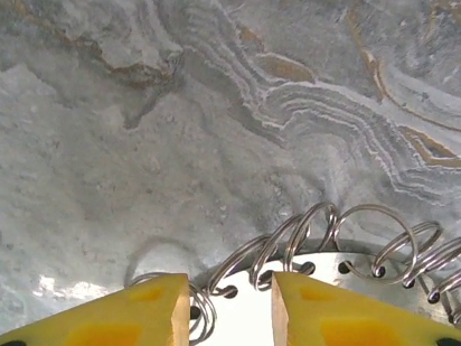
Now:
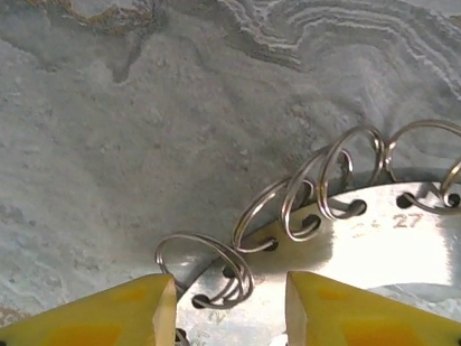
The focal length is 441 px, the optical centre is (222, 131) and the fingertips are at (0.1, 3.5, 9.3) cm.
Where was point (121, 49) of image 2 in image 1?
[137, 100]
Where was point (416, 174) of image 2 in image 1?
[355, 246]
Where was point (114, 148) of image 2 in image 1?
[109, 187]
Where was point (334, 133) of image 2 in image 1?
[299, 203]
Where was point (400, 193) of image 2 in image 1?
[342, 260]
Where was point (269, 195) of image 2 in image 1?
[248, 248]
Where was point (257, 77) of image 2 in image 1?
[248, 146]
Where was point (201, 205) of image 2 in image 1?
[176, 249]
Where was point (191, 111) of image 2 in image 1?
[187, 165]
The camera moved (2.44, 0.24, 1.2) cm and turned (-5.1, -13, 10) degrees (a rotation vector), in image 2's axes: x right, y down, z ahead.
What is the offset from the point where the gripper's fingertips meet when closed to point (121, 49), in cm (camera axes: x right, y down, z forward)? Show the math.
Match in image 1: (137, 100)
Lens distortion: small
Corrected for the turn = (137, 100) rotated by (5.1, 13, -10) degrees = (230, 68)
Parallax in x = 230 - 121 = 109 px
Pixels from centre = 230 - 222 = 8 px
Depth = (focal length × move right - pixels from centre × move ahead) / parallax = (441 × 2.44 - 8 × 1.2) / 109 = (1076.04 - 9.6) / 109 = 1066.44 / 109 = 9.8 cm
Right of the camera = (x - centre x) × depth / focal length = (121 - 222) × 9.8 / 441 = -2.2 cm
Down from the camera = (y - centre y) × depth / focal length = (49 - 131) × 9.8 / 441 = -1.8 cm
From the fingertips = (right, down, depth) - fingertips = (-2.2, -1.8, 9.8) - (0.1, 3.5, 9.3) = (-2.3, -5.3, 0.5) cm
Between the fingers? no
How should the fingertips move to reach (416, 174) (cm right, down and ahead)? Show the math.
Match in image 1: (355, 246)
Lens distortion: small
Corrected for the turn = (355, 246) rotated by (5.1, 13, -10) degrees = (487, 179)
Parallax in x = 487 - 416 = 71 px
Pixels from centre = 487 - 222 = 265 px
Depth = (focal length × move right - pixels from centre × move ahead) / parallax = (441 × 2.44 - 265 × 1.2) / 71 = (1076.04 - 318) / 71 = 758.04 / 71 = 10.7 cm
Right of the camera = (x - centre x) × depth / focal length = (416 - 222) × 10.7 / 441 = 4.7 cm
Down from the camera = (y - centre y) × depth / focal length = (174 - 131) × 10.7 / 441 = 1.0 cm
From the fingertips = (right, down, depth) - fingertips = (4.7, 1.0, 10.7) - (0.1, 3.5, 9.3) = (4.6, -2.5, 1.4) cm
Between the fingers? no
